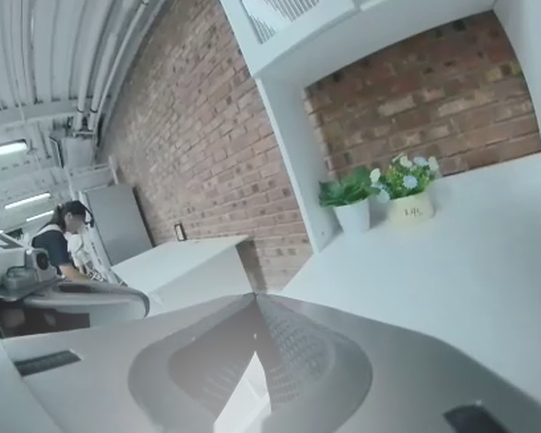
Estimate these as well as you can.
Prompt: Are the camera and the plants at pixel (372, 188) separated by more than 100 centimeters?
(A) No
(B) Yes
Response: (A) No

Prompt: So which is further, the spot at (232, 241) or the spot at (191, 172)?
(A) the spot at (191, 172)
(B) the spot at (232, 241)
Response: (A) the spot at (191, 172)

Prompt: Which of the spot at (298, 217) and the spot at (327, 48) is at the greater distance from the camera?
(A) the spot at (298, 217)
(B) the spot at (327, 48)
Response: (A) the spot at (298, 217)

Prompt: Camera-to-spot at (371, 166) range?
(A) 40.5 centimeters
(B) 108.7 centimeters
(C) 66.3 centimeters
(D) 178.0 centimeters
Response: (C) 66.3 centimeters

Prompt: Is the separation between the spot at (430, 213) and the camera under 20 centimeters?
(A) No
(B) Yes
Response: (A) No

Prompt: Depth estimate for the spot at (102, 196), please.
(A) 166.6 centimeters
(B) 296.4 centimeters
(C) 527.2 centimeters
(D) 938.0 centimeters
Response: (A) 166.6 centimeters

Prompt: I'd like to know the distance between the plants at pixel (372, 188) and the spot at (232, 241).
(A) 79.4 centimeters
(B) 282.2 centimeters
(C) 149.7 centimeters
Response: (A) 79.4 centimeters

